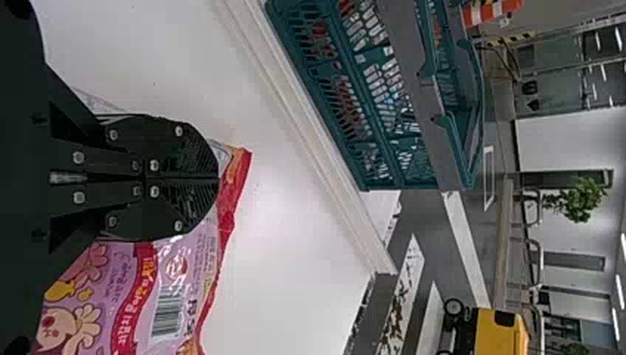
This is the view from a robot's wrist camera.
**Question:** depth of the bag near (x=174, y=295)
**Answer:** It's about 19.8cm away.

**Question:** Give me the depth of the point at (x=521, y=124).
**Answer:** It's about 895.6cm away.

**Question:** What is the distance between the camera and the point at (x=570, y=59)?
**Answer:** The camera is 813.8cm from the point at (x=570, y=59).

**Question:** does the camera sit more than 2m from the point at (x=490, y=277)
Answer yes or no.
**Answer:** Yes.

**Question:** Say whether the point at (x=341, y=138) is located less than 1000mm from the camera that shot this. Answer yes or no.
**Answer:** Yes.

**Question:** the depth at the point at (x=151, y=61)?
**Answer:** The camera is 25.3cm from the point at (x=151, y=61).

